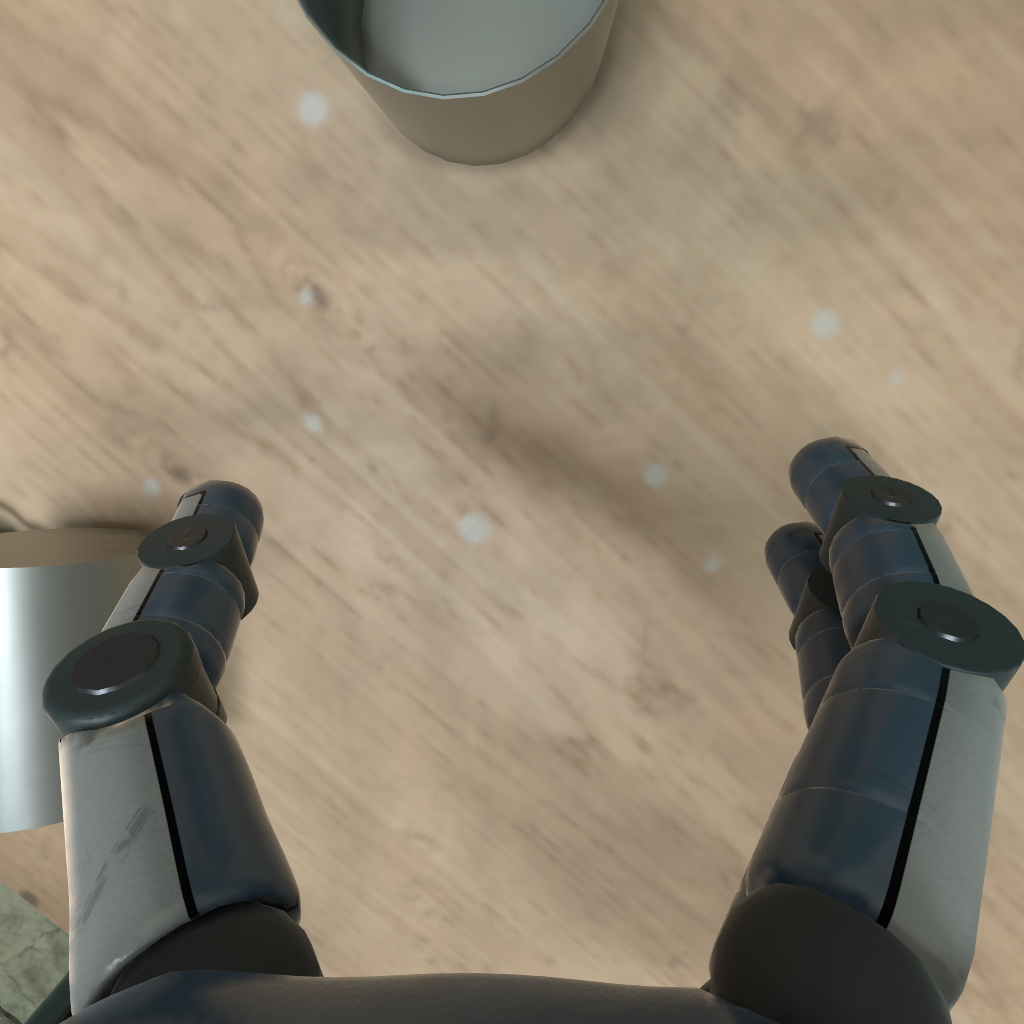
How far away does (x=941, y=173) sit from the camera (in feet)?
0.684

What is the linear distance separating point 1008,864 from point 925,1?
1.125 ft

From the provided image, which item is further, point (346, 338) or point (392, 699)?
point (392, 699)

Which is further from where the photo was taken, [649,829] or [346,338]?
[649,829]

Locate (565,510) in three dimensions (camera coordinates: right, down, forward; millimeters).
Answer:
(22, -1, 241)

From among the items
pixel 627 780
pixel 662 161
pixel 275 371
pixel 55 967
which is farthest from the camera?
pixel 55 967

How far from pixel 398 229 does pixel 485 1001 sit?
0.780 feet

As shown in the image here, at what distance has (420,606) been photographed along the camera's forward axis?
0.830 feet

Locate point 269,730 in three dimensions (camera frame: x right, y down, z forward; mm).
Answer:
(-112, 101, 270)

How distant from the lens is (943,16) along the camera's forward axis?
0.200m

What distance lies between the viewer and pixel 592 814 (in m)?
0.266

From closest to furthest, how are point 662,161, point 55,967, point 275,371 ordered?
1. point 662,161
2. point 275,371
3. point 55,967

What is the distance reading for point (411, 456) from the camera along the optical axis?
241mm

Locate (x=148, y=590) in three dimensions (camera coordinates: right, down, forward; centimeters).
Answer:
(-5.5, 1.2, 8.8)

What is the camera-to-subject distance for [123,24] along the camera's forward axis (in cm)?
21.9

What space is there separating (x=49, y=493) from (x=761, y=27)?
1.105 feet

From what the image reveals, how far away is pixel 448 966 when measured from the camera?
0.940 ft

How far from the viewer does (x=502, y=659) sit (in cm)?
25.5

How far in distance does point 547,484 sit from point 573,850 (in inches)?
6.75

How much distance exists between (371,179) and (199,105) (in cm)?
7.1

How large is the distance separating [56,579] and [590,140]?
9.52 inches

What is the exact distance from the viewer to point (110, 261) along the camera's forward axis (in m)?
0.235

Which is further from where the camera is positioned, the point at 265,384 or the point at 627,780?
the point at 627,780
